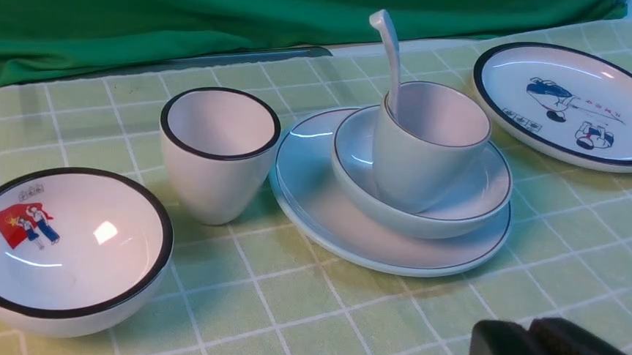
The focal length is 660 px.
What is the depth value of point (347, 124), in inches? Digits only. 18.9
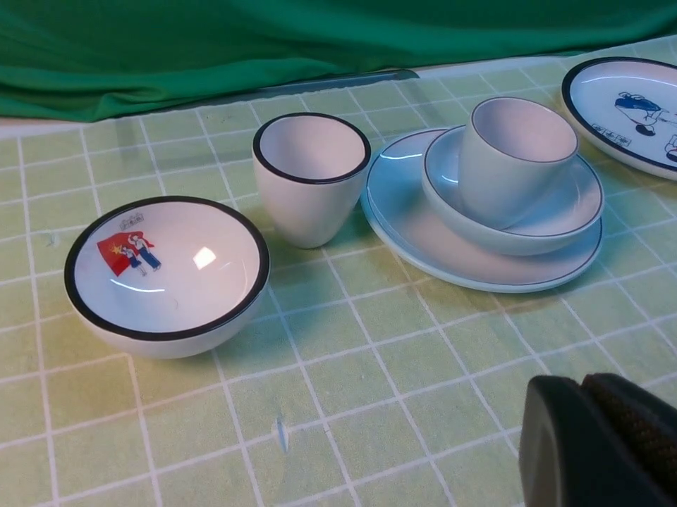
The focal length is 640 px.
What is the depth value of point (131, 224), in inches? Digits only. 15.5
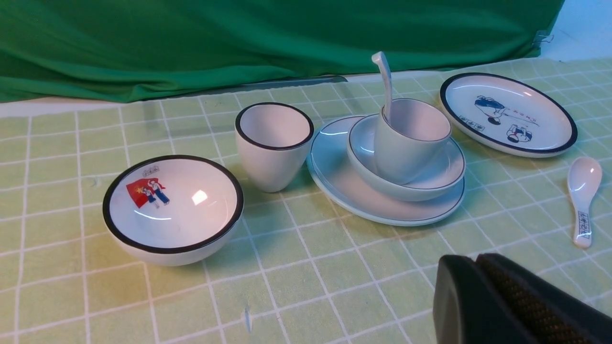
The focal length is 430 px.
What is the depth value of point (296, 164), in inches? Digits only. 16.5
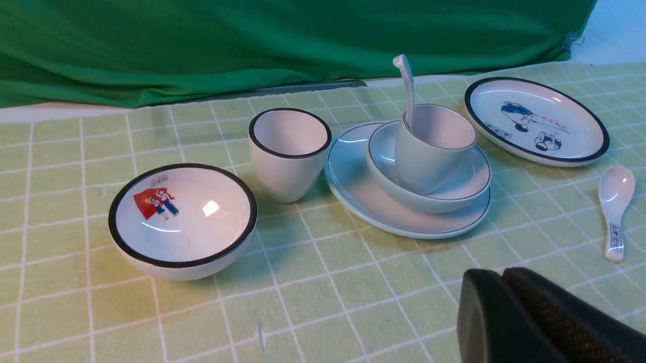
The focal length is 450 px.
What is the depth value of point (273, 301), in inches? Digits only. 14.7
